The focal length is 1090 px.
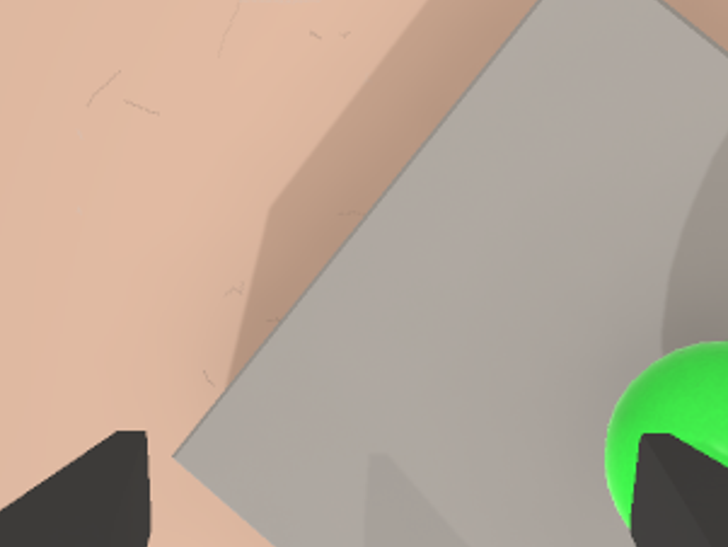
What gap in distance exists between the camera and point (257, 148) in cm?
24.4

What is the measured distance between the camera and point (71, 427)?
0.272 meters

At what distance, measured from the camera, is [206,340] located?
0.257 metres

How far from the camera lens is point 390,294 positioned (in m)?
0.212

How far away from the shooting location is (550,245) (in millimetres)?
203

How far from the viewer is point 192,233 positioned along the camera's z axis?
25.2 cm

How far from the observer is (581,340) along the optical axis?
0.205 meters

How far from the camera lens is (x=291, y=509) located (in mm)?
228
